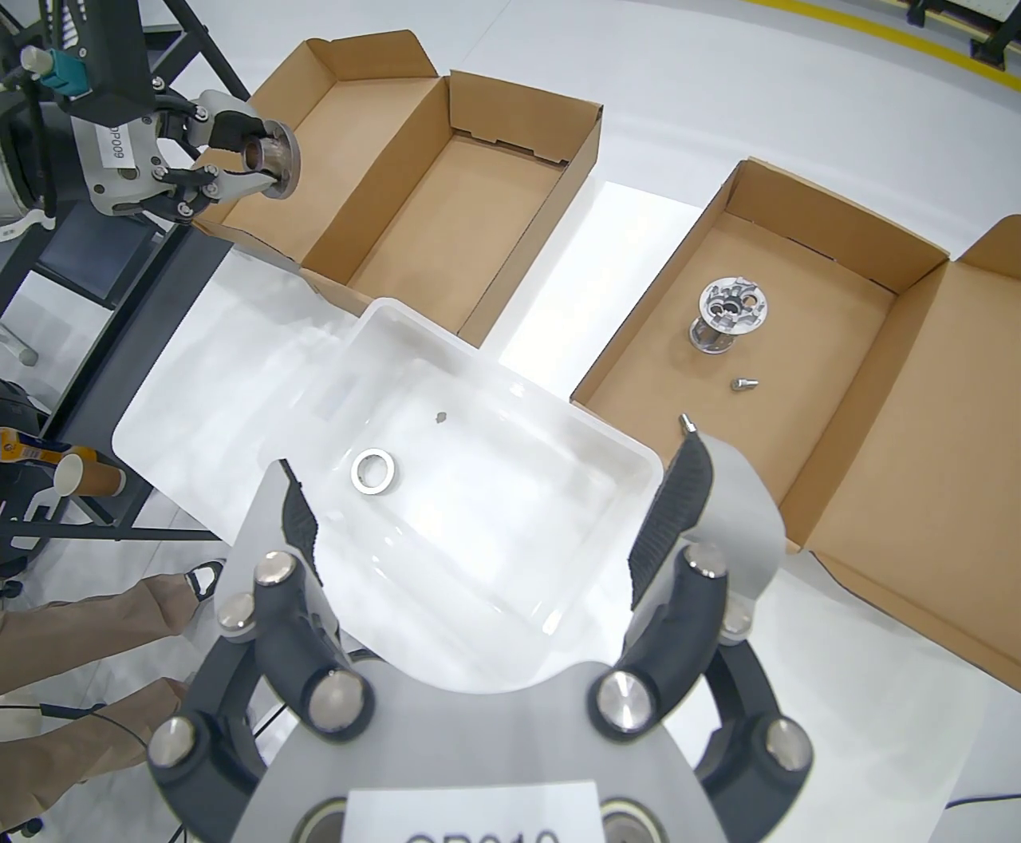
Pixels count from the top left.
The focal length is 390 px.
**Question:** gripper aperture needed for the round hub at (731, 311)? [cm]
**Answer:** 5.4 centimeters.

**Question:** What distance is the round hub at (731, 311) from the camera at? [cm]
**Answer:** 34.1 centimeters.

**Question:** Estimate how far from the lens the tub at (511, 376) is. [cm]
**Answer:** 33.3 centimeters.

